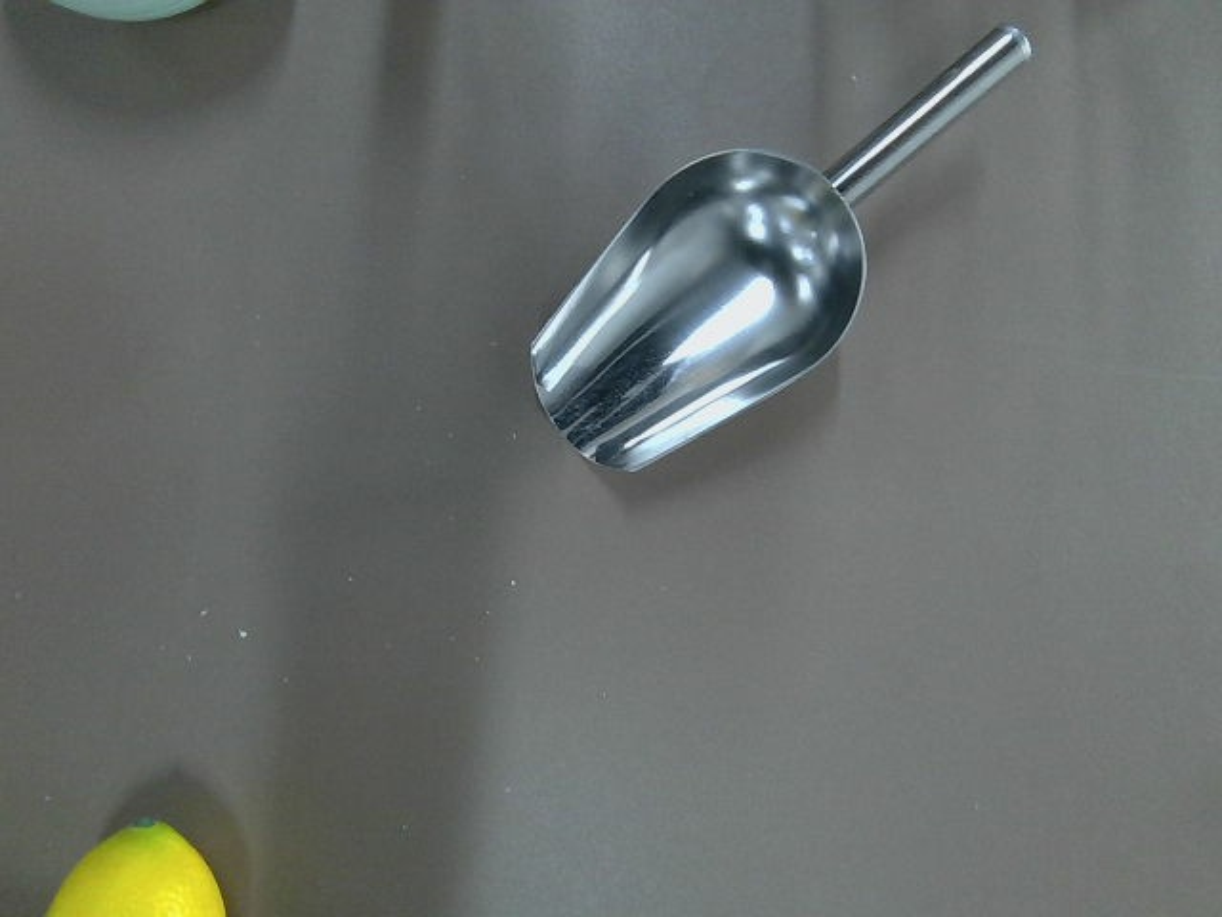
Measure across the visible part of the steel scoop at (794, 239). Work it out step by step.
True size ≈ 8.2 cm
Edges: (740, 149), (846, 326)
Size in pixels = √((846 - 740)² + (326 - 149)²) = 206 px
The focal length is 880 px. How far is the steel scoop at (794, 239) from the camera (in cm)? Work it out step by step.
Distance = focal length · true size / size in pixels = 880 · 8.2 / 206 = 35.0 cm
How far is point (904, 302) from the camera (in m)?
0.388
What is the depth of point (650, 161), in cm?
39.5
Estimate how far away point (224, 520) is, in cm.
38.2
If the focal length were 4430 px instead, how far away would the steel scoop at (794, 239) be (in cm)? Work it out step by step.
Distance = focal length · true size / size in pixels = 4430 · 8.2 / 206 = 176.3 cm
